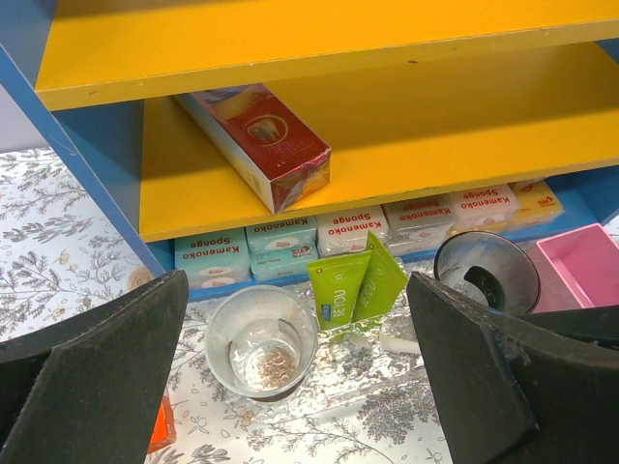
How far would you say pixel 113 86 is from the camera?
0.595ft

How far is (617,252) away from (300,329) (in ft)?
1.028

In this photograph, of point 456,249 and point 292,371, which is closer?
point 456,249

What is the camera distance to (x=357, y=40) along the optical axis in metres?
0.195

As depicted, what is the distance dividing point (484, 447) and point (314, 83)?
1.150ft

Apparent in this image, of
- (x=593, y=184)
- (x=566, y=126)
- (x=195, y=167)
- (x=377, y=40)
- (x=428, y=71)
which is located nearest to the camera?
(x=377, y=40)

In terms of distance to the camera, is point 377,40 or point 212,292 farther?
point 212,292

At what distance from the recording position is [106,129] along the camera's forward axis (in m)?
0.262

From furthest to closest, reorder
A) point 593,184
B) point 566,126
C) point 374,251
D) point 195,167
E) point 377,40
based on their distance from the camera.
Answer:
1. point 593,184
2. point 566,126
3. point 195,167
4. point 374,251
5. point 377,40

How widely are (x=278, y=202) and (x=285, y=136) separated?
5.0cm

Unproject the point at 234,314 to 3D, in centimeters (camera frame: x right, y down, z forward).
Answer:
(-5.4, 6.4, 30.6)

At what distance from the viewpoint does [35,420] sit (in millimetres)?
66

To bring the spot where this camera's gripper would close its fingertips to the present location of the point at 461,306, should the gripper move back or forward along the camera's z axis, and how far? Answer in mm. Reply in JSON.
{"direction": "back", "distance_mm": 43}

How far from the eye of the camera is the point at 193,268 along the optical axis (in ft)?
1.177

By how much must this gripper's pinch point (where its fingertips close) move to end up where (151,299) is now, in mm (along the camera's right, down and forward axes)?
(-45, 1, -34)

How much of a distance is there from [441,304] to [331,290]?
0.173 meters

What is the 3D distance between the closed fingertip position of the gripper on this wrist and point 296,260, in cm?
24.4

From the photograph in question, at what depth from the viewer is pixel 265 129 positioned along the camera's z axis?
29.1 centimetres

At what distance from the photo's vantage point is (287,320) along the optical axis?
32.4 cm

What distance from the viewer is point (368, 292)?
0.319m

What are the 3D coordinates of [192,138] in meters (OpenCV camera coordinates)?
(-0.098, -0.087, 0.341)

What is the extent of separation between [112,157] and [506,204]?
14.55 inches

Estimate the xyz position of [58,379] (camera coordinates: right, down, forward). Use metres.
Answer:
(-0.046, 0.027, 0.071)

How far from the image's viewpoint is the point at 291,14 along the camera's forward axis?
0.207 metres

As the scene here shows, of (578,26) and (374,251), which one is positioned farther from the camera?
(374,251)

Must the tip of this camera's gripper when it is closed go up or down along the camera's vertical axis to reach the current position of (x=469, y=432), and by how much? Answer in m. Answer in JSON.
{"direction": "down", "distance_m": 0.034}

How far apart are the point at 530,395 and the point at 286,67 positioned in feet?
0.570
